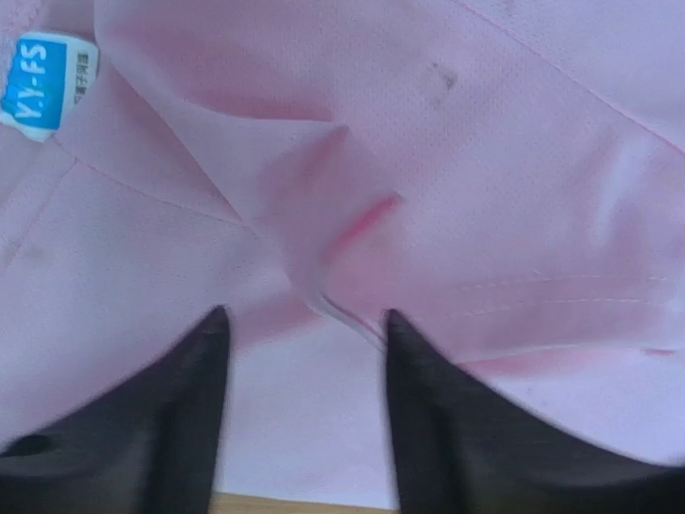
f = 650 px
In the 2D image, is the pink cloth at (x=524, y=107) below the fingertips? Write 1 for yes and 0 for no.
0

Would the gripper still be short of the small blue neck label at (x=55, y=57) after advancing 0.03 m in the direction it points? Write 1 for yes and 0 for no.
1

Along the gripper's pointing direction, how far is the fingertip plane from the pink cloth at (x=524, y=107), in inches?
2.6 in

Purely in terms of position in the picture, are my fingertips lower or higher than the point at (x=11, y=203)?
lower

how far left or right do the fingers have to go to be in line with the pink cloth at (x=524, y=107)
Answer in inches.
right 2.4 in

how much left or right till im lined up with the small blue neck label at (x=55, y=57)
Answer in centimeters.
left 6.1 cm

